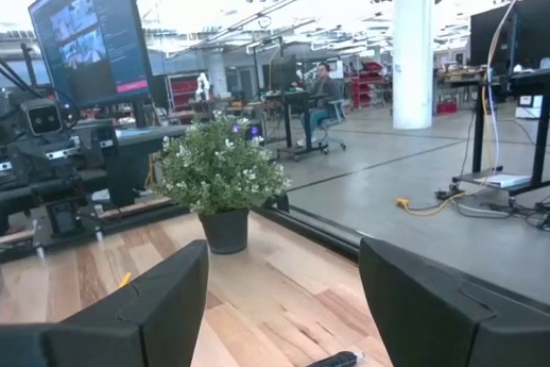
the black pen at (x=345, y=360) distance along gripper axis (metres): 0.14
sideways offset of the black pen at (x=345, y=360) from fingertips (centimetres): right: 8
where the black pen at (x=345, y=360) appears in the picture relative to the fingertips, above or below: below
